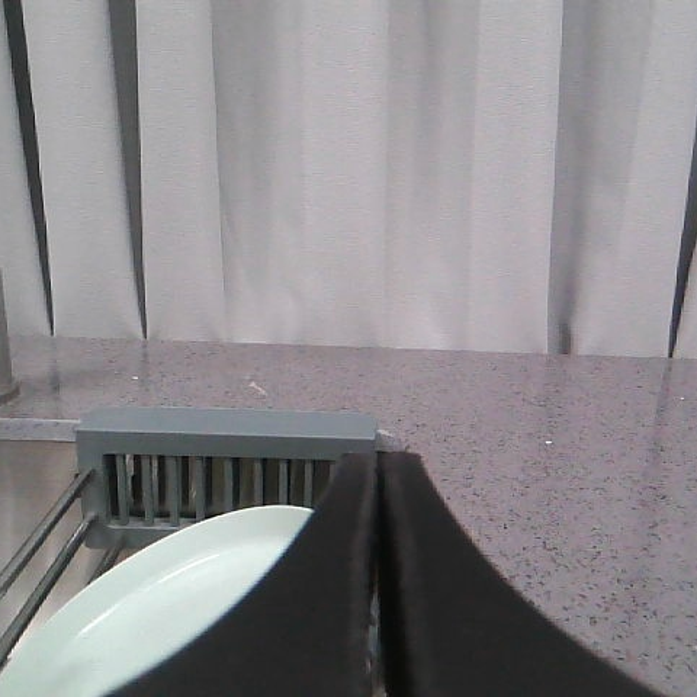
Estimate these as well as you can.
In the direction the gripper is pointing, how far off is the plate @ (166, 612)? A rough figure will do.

19 centimetres in the pointing direction.

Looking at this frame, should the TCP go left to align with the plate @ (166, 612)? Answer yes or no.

Yes.

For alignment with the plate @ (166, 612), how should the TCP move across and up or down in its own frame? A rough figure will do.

It's 11 centimetres left and 20 centimetres down.

